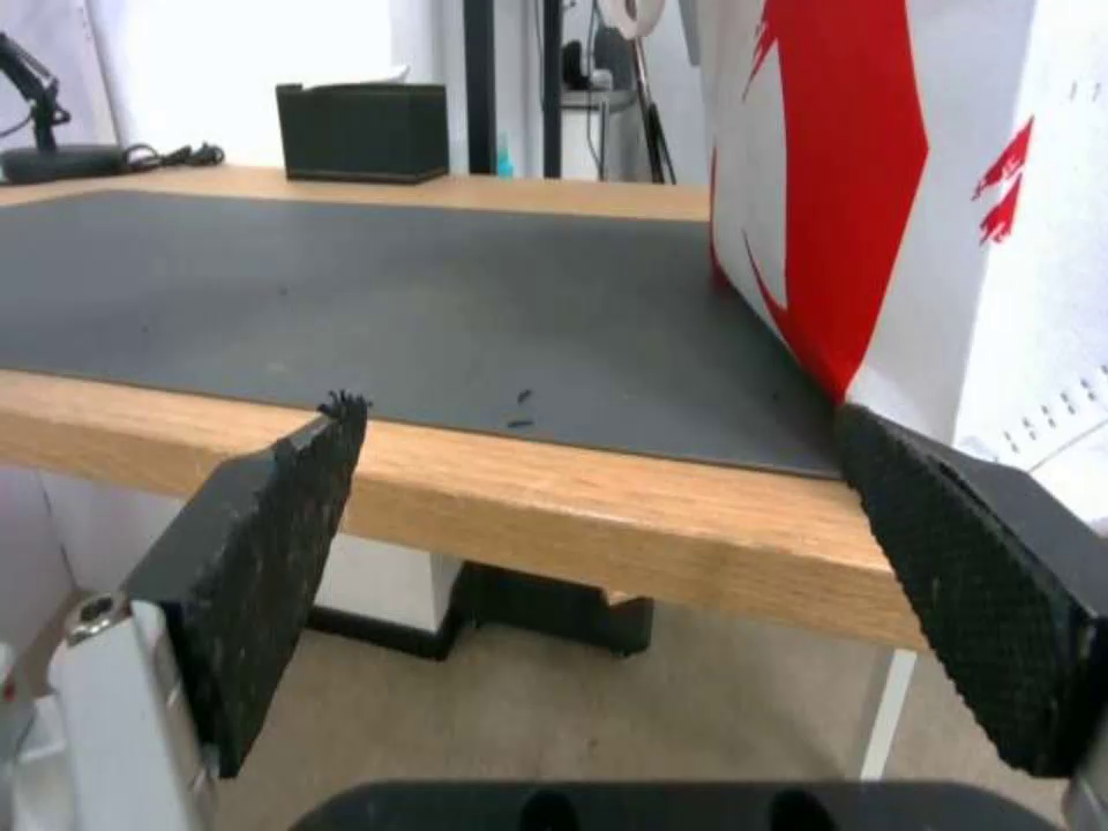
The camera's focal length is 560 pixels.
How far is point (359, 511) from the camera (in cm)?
23.4
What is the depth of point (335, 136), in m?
0.76
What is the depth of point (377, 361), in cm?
30.9
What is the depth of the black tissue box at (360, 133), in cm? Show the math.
True size ≈ 22.6 cm
Endpoints: (282, 133), (447, 133)
Apparent size = 447 − 282 = 165 px
Depth = focal length × true size / apparent size = 560 × 22.6 / 165 = 76.7 cm
